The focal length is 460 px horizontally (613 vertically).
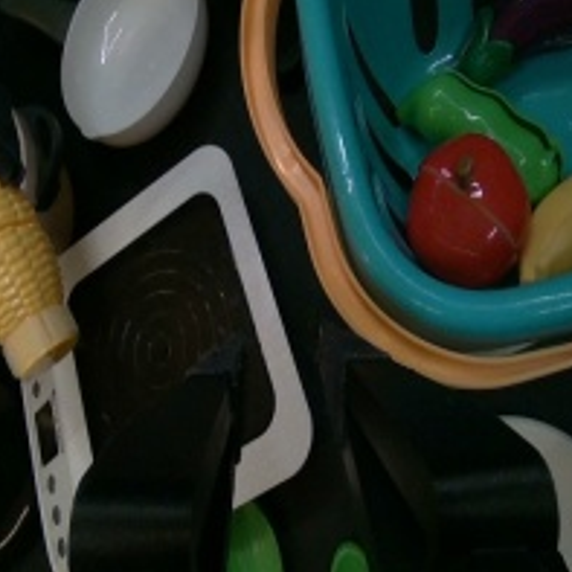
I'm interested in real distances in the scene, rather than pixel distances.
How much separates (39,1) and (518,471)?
1.385 feet

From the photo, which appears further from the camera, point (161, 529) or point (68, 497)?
point (68, 497)

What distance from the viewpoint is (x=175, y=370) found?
0.266 m

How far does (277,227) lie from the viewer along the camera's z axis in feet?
0.970

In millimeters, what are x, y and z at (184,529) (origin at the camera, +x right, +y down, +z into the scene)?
(-16, 29, 71)

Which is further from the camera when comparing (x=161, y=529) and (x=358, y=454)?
(x=358, y=454)

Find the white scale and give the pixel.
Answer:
[140,288]

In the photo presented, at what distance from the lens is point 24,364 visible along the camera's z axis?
0.181 m

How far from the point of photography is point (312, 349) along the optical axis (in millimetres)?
273

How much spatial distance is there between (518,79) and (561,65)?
0.074 ft

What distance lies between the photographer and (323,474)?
0.849ft

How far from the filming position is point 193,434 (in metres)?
0.087

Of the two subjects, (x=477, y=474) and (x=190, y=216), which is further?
(x=190, y=216)

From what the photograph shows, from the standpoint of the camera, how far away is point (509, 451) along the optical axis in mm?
78

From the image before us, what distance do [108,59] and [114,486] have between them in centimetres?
34.2

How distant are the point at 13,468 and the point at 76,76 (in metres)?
0.221

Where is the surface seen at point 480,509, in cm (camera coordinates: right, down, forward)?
(3.0, 2.6, 7.2)

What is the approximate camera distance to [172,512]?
0.230 feet
